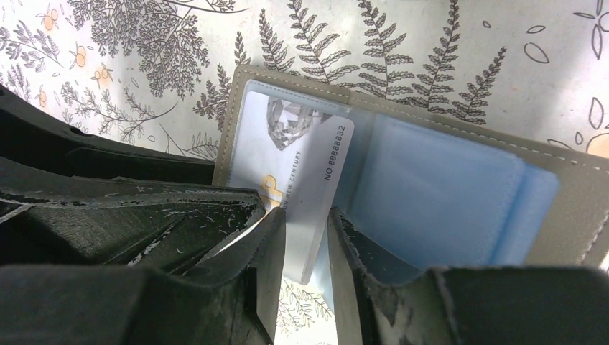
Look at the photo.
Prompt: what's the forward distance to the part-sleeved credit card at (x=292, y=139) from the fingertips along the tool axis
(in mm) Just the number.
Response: 21

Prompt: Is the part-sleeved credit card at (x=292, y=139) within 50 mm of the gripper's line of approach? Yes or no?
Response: Yes.

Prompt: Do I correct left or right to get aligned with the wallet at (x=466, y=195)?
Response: right

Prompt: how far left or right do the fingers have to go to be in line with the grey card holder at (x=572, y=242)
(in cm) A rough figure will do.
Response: right: 9

